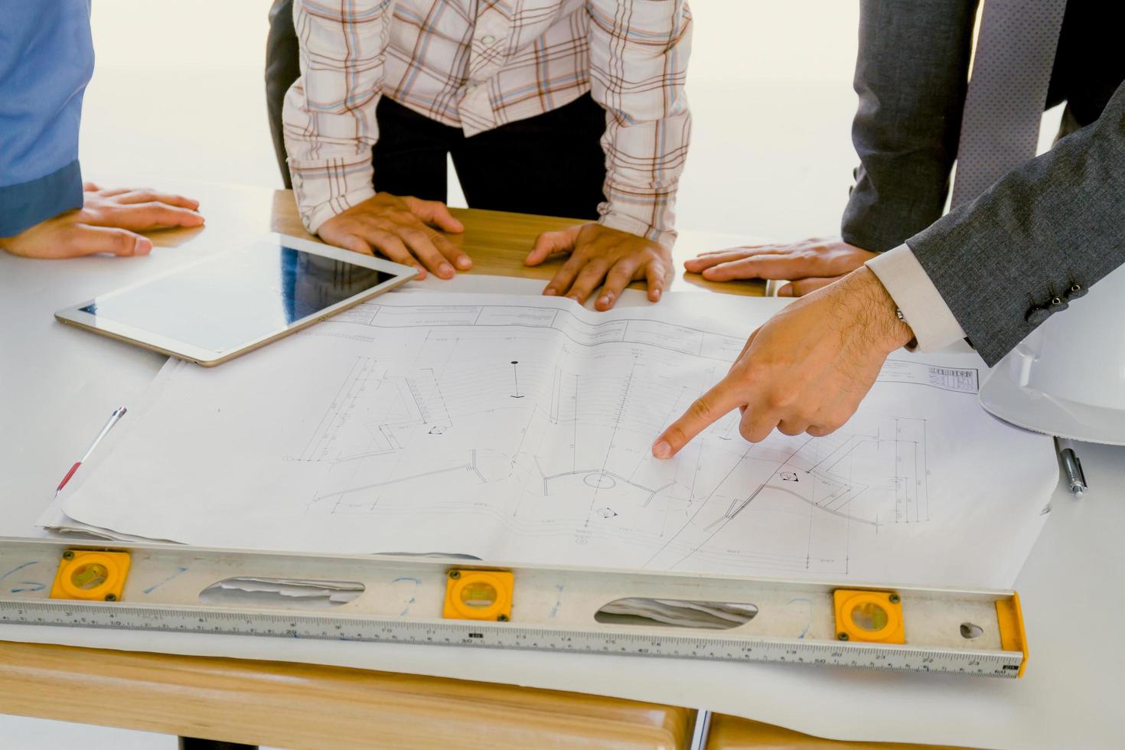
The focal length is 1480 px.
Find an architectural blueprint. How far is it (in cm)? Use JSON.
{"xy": [569, 448], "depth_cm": 93.4}
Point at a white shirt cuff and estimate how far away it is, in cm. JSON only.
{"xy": [916, 298], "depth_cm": 92.7}
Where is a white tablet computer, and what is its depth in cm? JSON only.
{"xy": [237, 298], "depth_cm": 110.7}
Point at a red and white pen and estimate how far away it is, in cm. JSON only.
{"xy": [92, 445], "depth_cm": 92.5}
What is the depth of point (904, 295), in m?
0.929
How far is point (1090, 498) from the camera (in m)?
0.903
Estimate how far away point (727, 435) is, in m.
0.957
